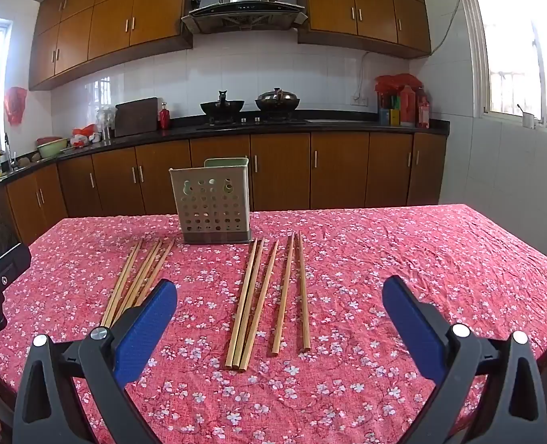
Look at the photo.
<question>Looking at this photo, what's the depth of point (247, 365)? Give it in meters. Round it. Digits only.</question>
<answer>0.22</answer>
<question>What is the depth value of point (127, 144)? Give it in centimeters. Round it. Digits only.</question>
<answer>137</answer>
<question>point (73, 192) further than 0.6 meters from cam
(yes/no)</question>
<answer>Yes.</answer>
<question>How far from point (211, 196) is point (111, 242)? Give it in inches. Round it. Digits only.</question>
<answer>10</answer>
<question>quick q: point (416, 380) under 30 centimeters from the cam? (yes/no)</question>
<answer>Yes.</answer>
